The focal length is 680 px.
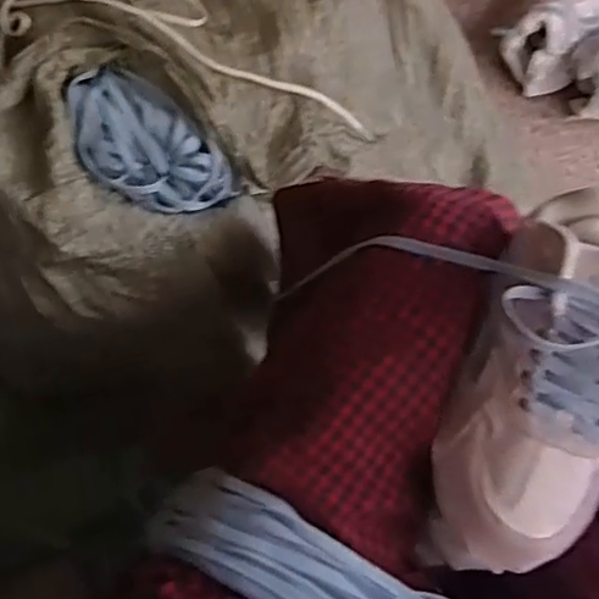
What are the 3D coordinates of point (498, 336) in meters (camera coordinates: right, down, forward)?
(0.119, 0.022, 0.436)

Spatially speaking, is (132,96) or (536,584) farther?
(132,96)

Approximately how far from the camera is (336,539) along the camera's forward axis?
40.6 cm

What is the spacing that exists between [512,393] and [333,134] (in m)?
0.427

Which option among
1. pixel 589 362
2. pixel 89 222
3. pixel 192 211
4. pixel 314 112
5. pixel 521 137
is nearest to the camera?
pixel 589 362

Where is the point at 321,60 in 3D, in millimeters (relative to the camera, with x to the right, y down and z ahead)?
(21, -260, 742)

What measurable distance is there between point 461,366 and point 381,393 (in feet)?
0.191

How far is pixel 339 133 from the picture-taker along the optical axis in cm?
76.5

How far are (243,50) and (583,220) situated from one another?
412 millimetres

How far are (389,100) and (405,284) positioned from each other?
0.455 metres

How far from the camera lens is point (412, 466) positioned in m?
0.448

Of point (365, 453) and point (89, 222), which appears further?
point (89, 222)

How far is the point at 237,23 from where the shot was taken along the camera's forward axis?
2.413 ft

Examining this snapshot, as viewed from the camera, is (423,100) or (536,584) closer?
(536,584)

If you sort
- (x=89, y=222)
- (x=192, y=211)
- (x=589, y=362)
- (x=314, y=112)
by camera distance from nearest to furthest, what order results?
(x=589, y=362) → (x=89, y=222) → (x=192, y=211) → (x=314, y=112)

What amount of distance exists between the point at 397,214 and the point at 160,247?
0.213 meters

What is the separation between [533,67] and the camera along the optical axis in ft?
3.780

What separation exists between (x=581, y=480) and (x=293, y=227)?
0.954 feet

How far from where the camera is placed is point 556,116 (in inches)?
46.39

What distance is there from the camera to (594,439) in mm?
409

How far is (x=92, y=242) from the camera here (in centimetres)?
54.8

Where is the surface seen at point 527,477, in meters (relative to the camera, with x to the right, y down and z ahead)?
(0.126, 0.100, 0.403)

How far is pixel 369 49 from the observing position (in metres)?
0.828
